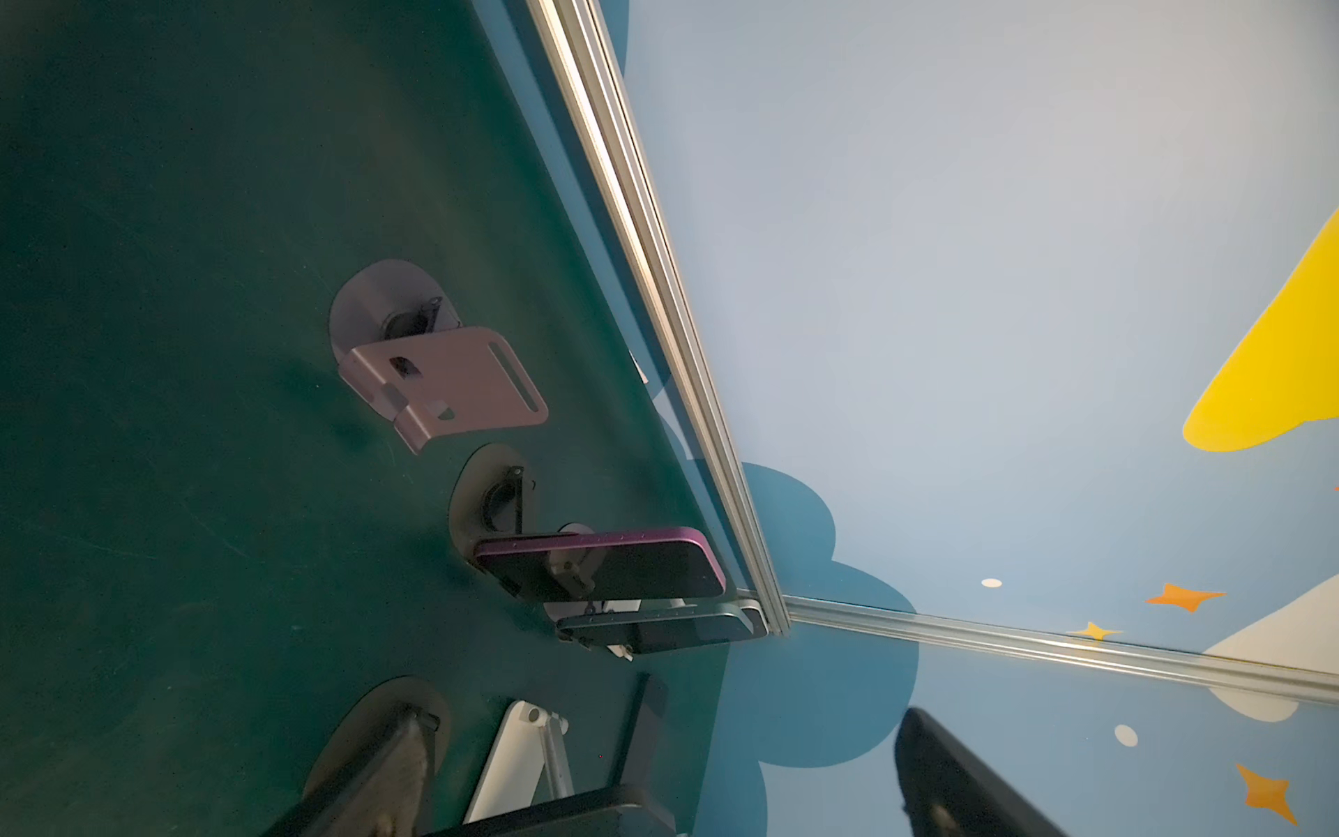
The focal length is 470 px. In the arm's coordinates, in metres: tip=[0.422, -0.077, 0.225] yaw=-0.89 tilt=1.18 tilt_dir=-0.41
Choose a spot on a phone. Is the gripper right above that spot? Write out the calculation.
Phone: at (657, 562)
Spot straight below the gripper: (159, 606)
Error right in the image ≈ 0.153 m
Error up in the image ≈ -0.004 m
Image right, in the arm's axes = (cos(yaw), sin(yaw)) = (cos(-0.89), sin(-0.89)) = (0.629, -0.777)
Image up, in the arm's axes = (-sin(yaw), cos(yaw)) = (0.777, 0.629)
Move = error right × image right + error up × image up = 0.153 × (0.629, -0.777) + (-0.004) × (0.777, 0.629) = (0.093, -0.121) m
New position = tip + move = (0.422, -0.077) + (0.093, -0.121) = (0.515, -0.198) m
Distance to move = √(0.093² + (-0.121)²) = 0.153 m
Lined up (within 0.02 m)? 0.153 ≥ 0.02, so no
